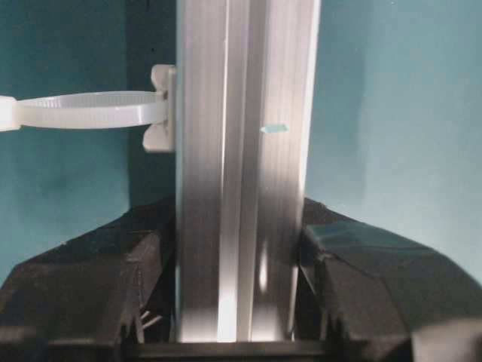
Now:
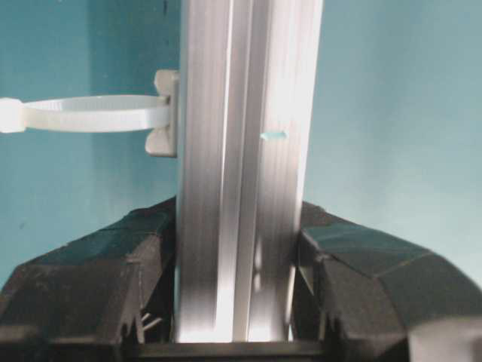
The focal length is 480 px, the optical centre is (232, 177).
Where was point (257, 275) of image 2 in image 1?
moved
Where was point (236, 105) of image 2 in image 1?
moved
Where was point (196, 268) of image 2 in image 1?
moved
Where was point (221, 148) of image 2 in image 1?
moved
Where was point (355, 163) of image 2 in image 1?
[452, 199]
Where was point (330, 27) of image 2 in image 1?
out of view
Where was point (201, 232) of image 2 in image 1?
moved
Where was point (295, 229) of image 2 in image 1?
moved
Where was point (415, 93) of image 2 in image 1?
out of view
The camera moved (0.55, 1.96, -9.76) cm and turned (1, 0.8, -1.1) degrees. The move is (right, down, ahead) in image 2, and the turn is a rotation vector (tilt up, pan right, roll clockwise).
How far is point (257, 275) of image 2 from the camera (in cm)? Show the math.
Same point in image 1: it moved, so can't triangulate
Depth by eye ≈ 11.5 cm
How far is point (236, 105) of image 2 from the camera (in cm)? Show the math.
Same point in image 1: it moved, so can't triangulate
Depth by eye ≈ 10.9 cm
